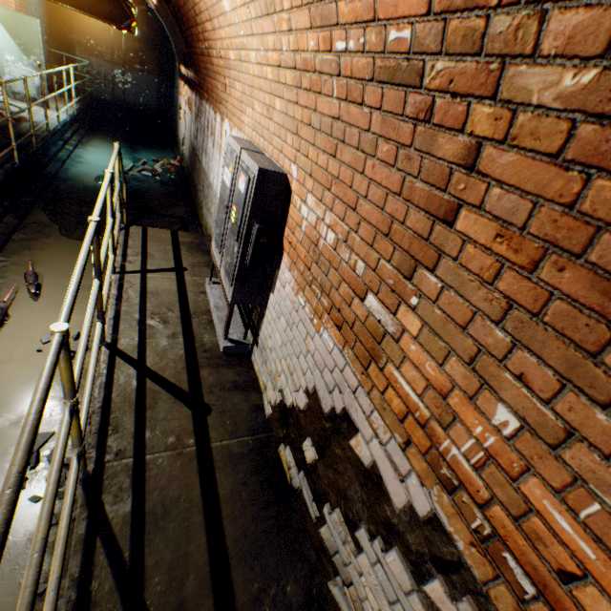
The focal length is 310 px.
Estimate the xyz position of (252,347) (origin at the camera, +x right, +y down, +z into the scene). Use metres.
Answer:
(-0.58, 0.45, 3.34)

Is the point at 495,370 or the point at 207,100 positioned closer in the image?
the point at 495,370

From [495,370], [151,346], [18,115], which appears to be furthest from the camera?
[18,115]

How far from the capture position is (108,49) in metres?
13.7

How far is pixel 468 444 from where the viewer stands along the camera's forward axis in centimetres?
108

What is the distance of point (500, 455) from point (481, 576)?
0.43m

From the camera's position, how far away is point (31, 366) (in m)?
3.58

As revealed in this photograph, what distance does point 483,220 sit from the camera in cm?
95

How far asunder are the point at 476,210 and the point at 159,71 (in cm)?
1918

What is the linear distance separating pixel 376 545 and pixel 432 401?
85 centimetres

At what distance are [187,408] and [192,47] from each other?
7.24m

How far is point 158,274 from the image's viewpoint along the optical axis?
4.11 m

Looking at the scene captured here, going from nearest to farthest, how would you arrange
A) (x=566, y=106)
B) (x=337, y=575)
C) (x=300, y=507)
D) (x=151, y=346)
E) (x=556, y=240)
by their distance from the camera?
(x=566, y=106) → (x=556, y=240) → (x=337, y=575) → (x=300, y=507) → (x=151, y=346)

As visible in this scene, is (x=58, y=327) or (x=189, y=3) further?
(x=189, y=3)

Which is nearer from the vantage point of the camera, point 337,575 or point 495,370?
point 495,370

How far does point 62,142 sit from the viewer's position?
9.30m

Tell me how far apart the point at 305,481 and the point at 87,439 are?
2.43 m

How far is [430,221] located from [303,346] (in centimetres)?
136

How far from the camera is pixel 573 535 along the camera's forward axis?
810 mm

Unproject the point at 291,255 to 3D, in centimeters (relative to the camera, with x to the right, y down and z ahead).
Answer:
(-11, -40, 244)

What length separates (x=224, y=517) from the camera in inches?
81.7

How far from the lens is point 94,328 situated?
4.30m

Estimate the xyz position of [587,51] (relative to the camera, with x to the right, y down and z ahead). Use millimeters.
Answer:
(570, -514, 617)
